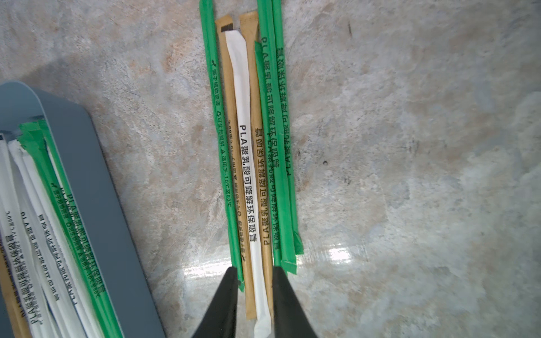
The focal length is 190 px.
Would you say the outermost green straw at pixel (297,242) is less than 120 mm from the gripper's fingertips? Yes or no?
yes
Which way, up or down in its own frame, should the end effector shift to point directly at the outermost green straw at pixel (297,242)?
down
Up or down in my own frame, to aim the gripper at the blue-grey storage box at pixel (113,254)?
down
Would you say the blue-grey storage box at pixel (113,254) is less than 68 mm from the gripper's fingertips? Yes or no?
no
